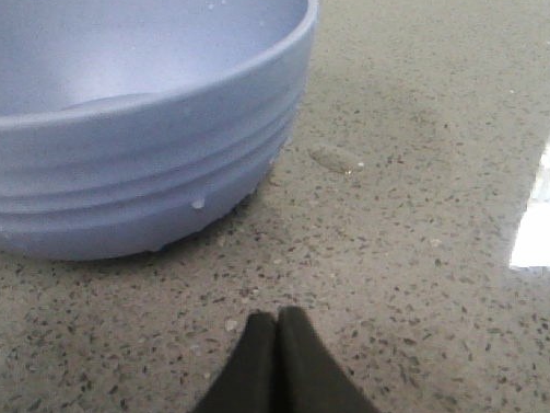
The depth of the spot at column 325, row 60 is 31.9 cm.
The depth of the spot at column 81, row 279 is 18.0 cm.
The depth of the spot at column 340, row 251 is 18.6 cm.
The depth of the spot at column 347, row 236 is 19.2 cm.
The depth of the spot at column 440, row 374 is 14.6 cm.
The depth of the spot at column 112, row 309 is 16.9 cm.
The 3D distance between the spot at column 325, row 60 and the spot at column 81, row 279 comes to 20.1 cm.
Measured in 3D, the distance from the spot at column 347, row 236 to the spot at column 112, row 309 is 8.3 cm.
